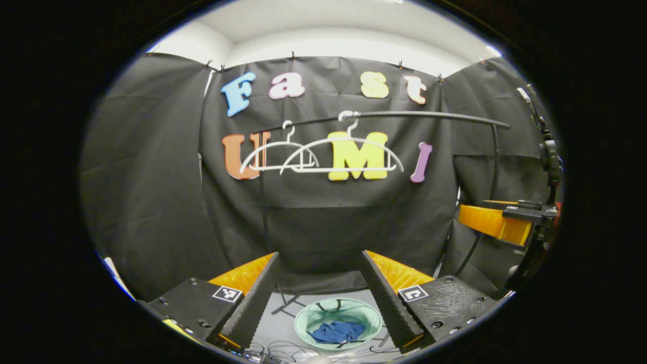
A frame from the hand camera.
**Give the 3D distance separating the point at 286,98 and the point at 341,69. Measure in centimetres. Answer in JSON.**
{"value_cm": 40.7}

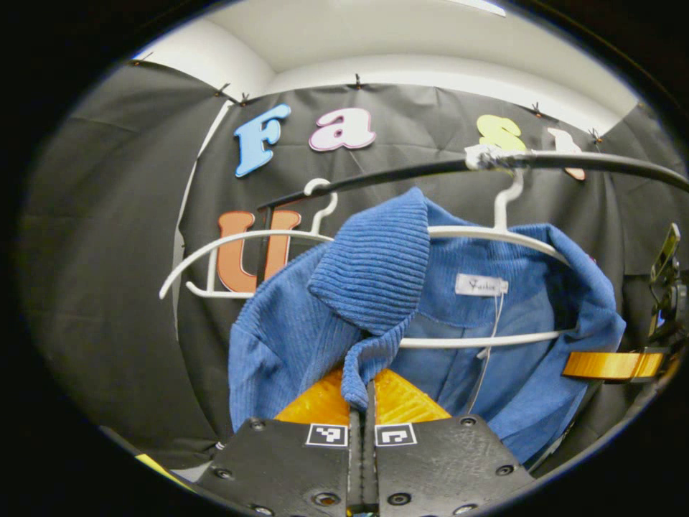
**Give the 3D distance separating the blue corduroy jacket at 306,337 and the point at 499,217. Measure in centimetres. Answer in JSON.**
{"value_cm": 16.2}

